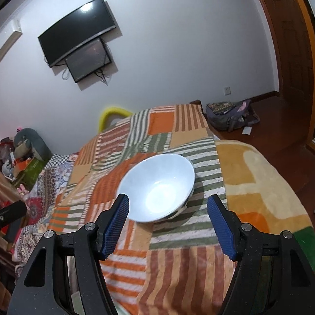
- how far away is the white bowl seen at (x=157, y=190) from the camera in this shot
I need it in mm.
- About 294 millimeters from the camera.
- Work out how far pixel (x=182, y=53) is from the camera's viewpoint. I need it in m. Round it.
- Close to 1.16 meters.
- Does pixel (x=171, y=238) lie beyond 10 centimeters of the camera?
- Yep
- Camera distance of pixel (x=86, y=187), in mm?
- That's 423 millimeters.
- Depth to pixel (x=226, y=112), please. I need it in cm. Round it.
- Around 122 centimeters.
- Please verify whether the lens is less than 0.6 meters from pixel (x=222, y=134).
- Nope
